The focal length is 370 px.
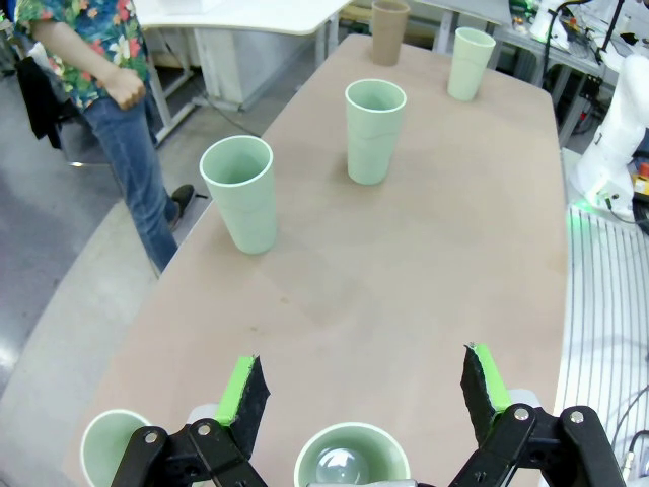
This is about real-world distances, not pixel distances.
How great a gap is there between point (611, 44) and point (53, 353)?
3.44 m

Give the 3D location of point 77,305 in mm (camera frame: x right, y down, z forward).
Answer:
(-1131, 245, 1380)

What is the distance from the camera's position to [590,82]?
143.3cm

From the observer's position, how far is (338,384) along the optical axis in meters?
0.43

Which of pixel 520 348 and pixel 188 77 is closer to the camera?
pixel 520 348

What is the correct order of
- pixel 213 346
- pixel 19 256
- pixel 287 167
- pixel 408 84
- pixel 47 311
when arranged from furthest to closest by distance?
1. pixel 19 256
2. pixel 47 311
3. pixel 408 84
4. pixel 287 167
5. pixel 213 346

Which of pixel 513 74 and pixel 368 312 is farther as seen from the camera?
pixel 513 74

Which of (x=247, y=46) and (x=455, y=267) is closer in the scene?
(x=455, y=267)

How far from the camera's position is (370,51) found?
2.901ft

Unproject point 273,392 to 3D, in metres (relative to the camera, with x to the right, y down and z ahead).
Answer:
(-0.067, 0.172, 0.425)

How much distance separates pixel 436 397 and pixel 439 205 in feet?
1.03

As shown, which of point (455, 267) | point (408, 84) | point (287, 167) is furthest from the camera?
point (408, 84)

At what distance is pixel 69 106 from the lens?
5.396 feet

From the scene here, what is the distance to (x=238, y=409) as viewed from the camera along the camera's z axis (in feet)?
0.34

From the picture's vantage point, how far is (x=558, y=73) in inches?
76.27

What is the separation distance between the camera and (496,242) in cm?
55.2

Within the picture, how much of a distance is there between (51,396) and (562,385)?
174.0 centimetres

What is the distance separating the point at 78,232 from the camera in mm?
1599

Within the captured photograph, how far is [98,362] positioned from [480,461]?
157.9cm

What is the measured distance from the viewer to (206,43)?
1.81m

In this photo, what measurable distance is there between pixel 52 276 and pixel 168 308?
4.917 ft

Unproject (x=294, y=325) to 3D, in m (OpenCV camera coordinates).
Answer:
(-0.044, 0.096, 0.474)

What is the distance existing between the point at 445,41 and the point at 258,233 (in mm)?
1693
